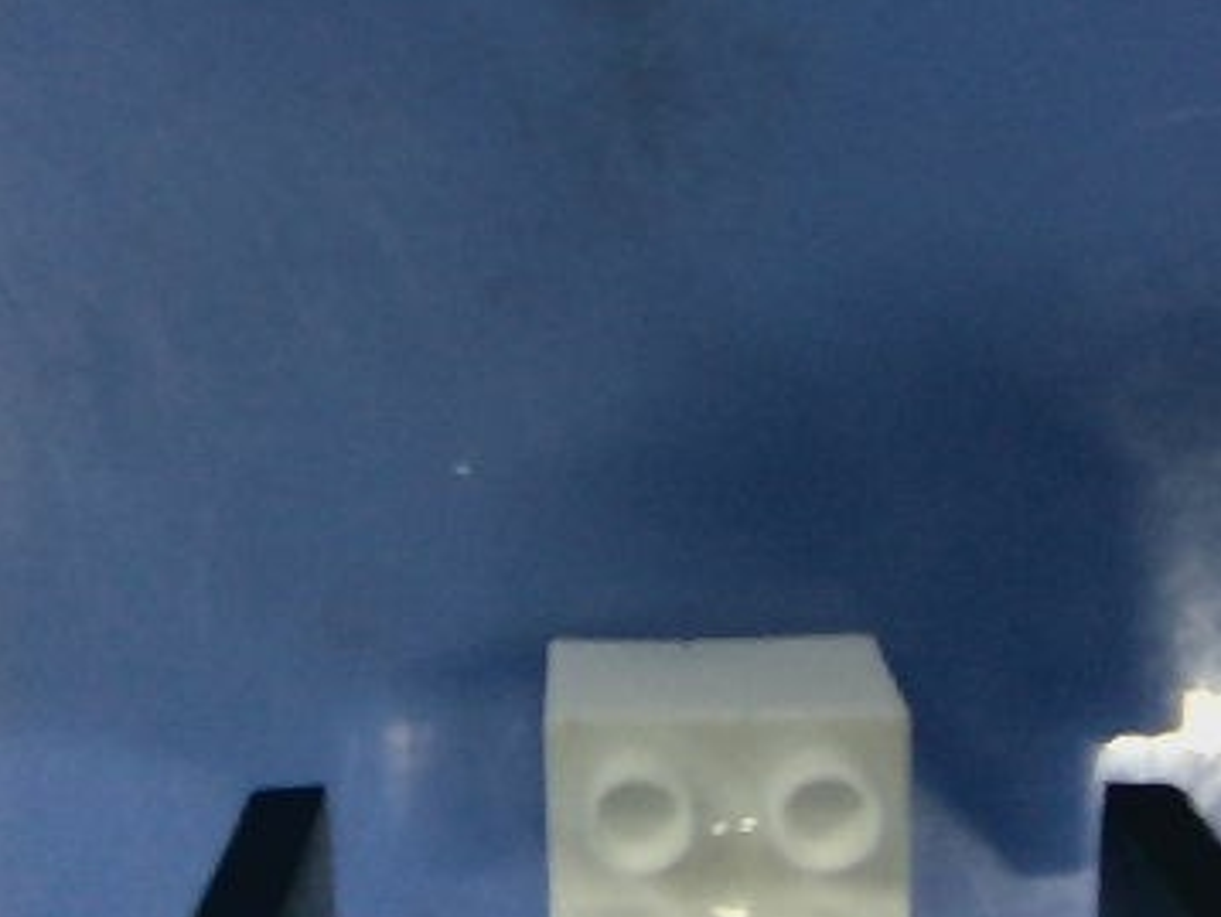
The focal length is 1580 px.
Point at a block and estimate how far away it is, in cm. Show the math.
Pixel: (724, 772)
Edges: (551, 847), (909, 841)
Size in the image = √((909 - 551)² + (847 - 841)²) = 358 px
Physical size ≈ 3.2 cm
Distance from the camera = focal length × physical size / size in the image = 1580 × 3.2 / 358 = 14.1 cm
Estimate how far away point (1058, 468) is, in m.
0.16
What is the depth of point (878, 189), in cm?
15.6
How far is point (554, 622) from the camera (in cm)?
16.2
